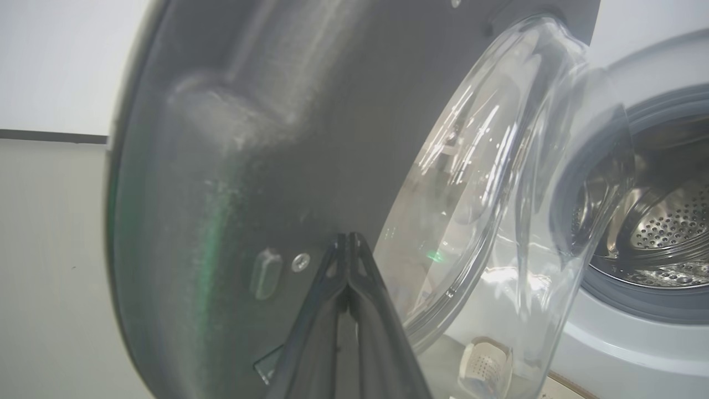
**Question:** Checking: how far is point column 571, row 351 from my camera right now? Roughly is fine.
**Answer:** 46 centimeters

